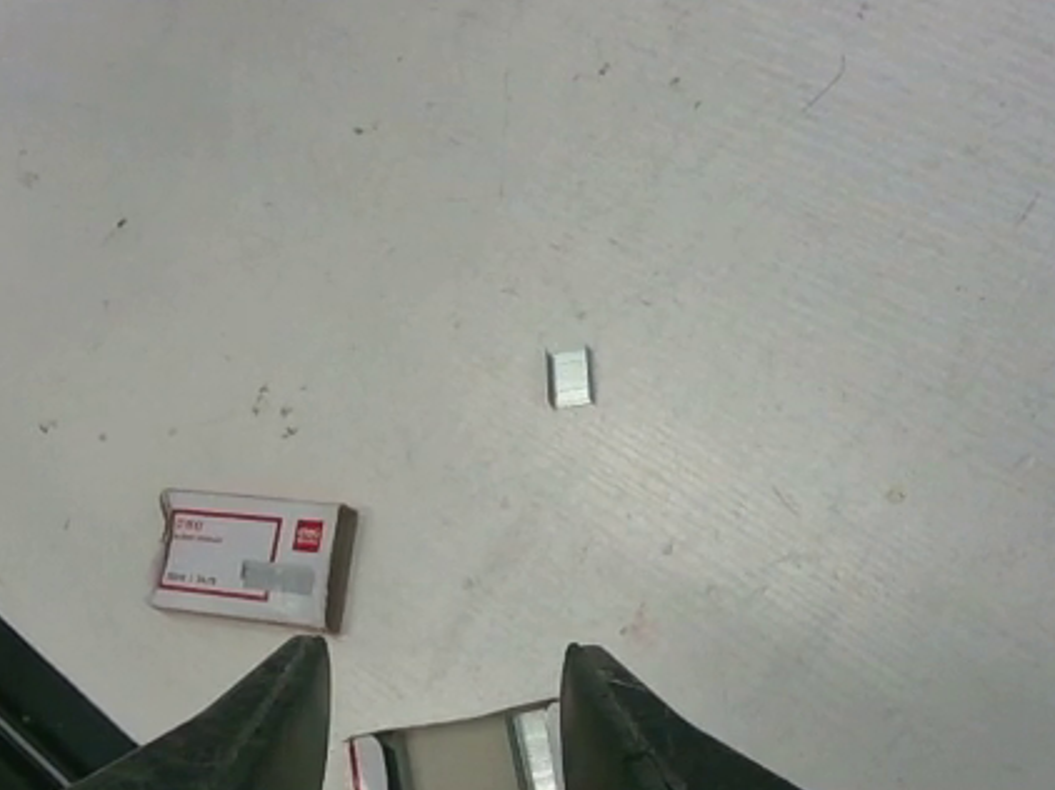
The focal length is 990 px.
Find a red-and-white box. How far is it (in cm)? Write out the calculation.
Location: (243, 556)
Endpoints: (246, 619), (261, 497)
Size in pixels = sqrt((261 - 246)^2 + (619 - 497)^2) = 123 px
Actual size ≈ 3.9 cm
Distance from the camera = focal length * actual size / size in pixels = 990 * 3.9 / 123 = 31.4 cm
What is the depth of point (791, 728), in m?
0.261
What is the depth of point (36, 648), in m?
0.346
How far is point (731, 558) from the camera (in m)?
0.274
